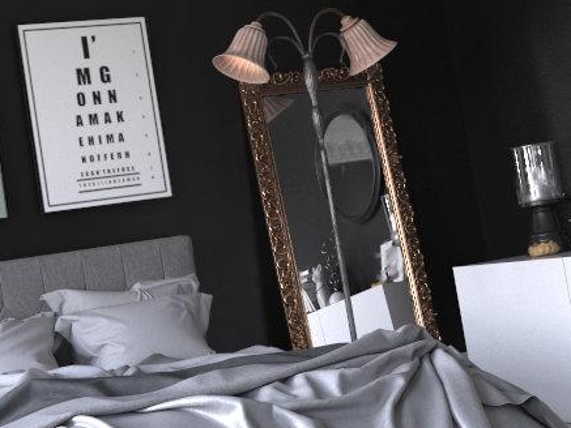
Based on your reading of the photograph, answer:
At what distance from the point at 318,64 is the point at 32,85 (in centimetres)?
184

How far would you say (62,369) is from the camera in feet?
16.6

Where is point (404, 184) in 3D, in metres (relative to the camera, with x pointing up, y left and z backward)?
(0.18, -0.72, -7.22)

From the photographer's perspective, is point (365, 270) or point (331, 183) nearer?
point (331, 183)

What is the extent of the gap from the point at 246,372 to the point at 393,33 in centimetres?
372

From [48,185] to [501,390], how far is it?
295 cm

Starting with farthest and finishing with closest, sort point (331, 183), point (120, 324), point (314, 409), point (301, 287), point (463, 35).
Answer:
point (463, 35) > point (301, 287) > point (331, 183) > point (120, 324) > point (314, 409)

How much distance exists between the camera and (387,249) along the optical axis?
7.11 metres

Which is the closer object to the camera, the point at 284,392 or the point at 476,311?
the point at 284,392

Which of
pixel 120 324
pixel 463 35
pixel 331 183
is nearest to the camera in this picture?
pixel 120 324

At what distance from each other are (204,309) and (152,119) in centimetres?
119

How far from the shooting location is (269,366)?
4.31m

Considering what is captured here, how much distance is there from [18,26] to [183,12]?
1.03 m

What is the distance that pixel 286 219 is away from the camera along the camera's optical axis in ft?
22.4

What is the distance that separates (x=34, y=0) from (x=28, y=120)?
27.5 inches

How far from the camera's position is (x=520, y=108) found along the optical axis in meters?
7.12

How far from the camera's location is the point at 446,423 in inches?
156

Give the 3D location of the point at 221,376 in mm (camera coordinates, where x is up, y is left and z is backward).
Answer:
(-587, 233, -4203)

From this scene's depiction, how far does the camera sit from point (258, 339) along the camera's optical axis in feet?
22.3

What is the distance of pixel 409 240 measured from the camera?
717 cm

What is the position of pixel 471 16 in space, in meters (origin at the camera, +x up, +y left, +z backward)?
(1.25, -1.16, -7.41)

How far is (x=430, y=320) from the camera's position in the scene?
7119mm
